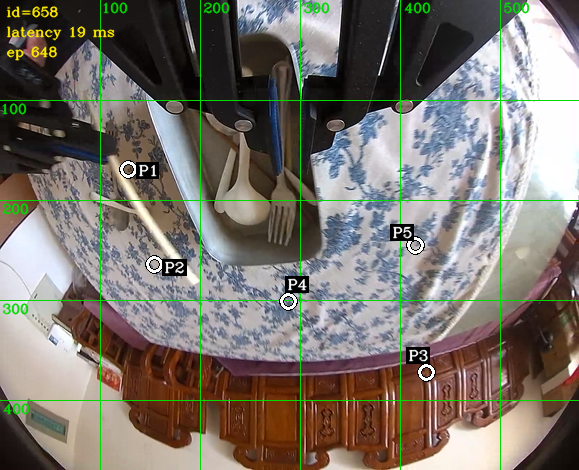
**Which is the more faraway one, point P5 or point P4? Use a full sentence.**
In terms of distance to the camera, between point P5 and point P4 the larger belongs to point P4.

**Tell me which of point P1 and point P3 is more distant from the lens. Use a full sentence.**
Between point P1 and point P3, the more distant from the lens is point P3.

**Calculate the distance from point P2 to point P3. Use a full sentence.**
The distance separating point P2 and point P3 is roughly 1.377 m.

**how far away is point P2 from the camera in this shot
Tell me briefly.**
The depth of point P2 is 0.335 m.

